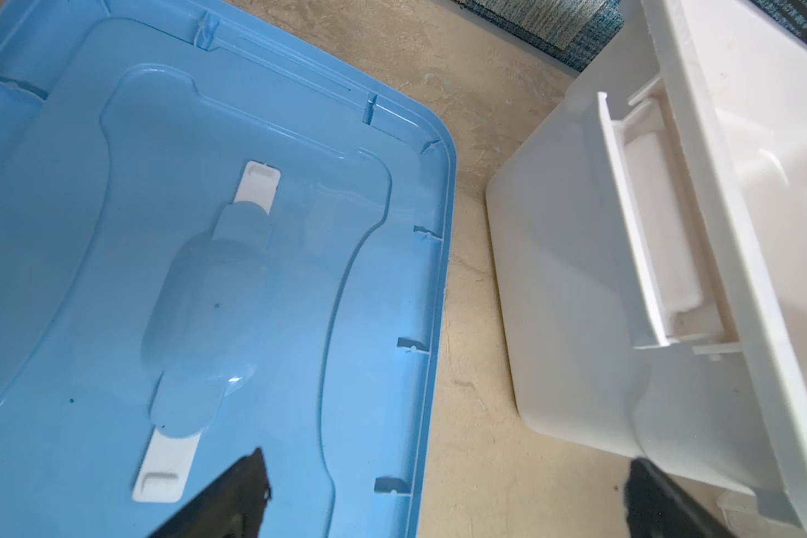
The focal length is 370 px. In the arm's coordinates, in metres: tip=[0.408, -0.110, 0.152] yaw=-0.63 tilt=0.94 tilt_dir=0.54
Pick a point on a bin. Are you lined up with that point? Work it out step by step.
Bin: at (566, 302)
Where the gripper would land if lowered vertically: (329, 451)
Gap right in the image ≈ 0.109 m
Gap up in the image ≈ 0.072 m
Image right, in the arm's axes = (cos(yaw), sin(yaw)) = (cos(-0.63), sin(-0.63)) = (0.808, -0.589)
Image up, in the arm's axes = (-sin(yaw), cos(yaw)) = (0.589, 0.808)
Move = gap right * image right + gap up * image up = 0.109 * (0.808, -0.589) + 0.072 * (0.589, 0.808) = (0.130, -0.006) m
Goal = tip + move = (0.408, -0.110) + (0.130, -0.006) = (0.538, -0.116) m
Distance to move = sqrt(0.130^2 + (-0.006)^2) = 0.130 m
Lined up (within 0.02 m)? 0.130 >= 0.02, so no
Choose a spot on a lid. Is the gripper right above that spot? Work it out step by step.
Lid: at (108, 236)
Where the gripper would land if lowered vertically: (329, 451)
Gap right in the image ≈ -0.116 m
Gap up in the image ≈ 0.093 m
Image right, in the arm's axes = (cos(yaw), sin(yaw)) = (cos(-0.63), sin(-0.63)) = (0.808, -0.589)
Image up, in the arm's axes = (-sin(yaw), cos(yaw)) = (0.589, 0.808)
Move = gap right * image right + gap up * image up = -0.116 * (0.808, -0.589) + 0.093 * (0.589, 0.808) = (-0.039, 0.143) m
Goal = tip + move = (0.408, -0.110) + (-0.039, 0.143) = (0.369, 0.033) m
Distance to move = sqrt((-0.039)^2 + 0.143^2) = 0.148 m
Lined up (within 0.02 m)? 0.148 >= 0.02, so no
